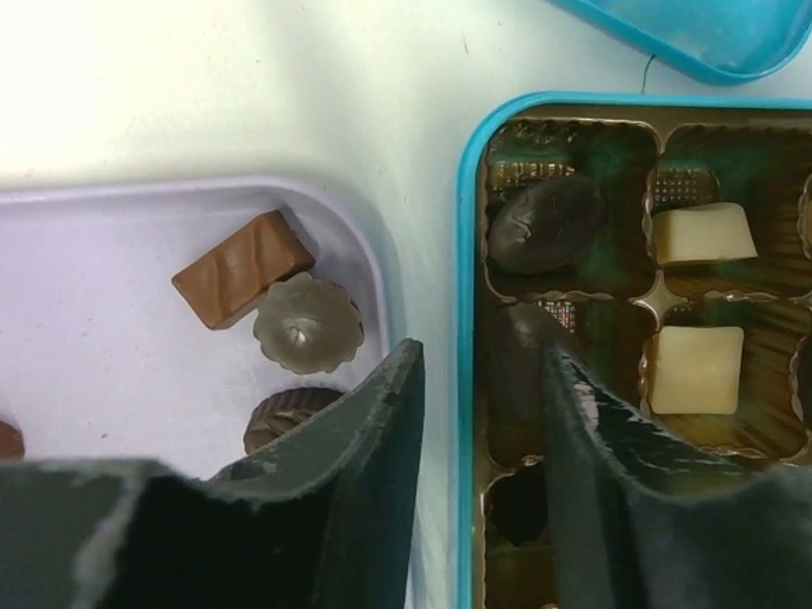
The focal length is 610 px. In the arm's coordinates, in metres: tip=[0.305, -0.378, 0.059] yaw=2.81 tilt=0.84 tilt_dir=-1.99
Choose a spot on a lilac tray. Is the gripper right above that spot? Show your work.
Lilac tray: at (55, 288)
Where the gripper would land: (480, 351)
Gap right in the picture ≈ -0.123 m
Gap up in the picture ≈ 0.015 m
Picture right, in the arm's axes = (cos(yaw), sin(yaw)) = (cos(2.81), sin(2.81)) = (-0.946, 0.326)
Picture up, in the arm's axes = (-sin(yaw), cos(yaw)) = (-0.326, -0.946)
Move = gap right × picture right + gap up × picture up = -0.123 × (-0.946, 0.326) + 0.015 × (-0.326, -0.946) = (0.111, -0.054) m
Goal = tip + move = (0.305, -0.378) + (0.111, -0.054) = (0.416, -0.432) m
Length of the move = √(0.111² + (-0.054)²) = 0.123 m
Lined up (within 0.02 m)? 0.123 ≥ 0.02, so no
